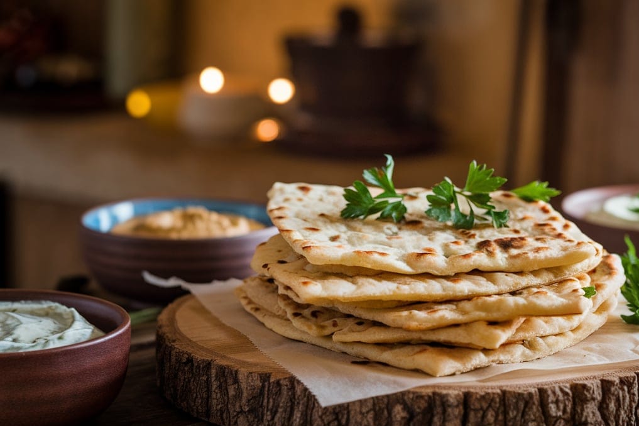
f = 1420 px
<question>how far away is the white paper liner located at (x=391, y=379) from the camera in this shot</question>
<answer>64.4 centimetres</answer>
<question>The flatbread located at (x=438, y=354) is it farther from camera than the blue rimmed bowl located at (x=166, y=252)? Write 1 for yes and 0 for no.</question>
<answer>0</answer>
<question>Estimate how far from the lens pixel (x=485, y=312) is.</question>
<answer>65.4 centimetres</answer>
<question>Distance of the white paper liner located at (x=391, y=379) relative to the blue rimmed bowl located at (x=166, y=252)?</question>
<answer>24.2 centimetres</answer>
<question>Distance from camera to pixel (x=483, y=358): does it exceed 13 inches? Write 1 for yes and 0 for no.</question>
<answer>1</answer>
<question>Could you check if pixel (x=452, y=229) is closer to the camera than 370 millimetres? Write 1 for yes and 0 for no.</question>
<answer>0</answer>
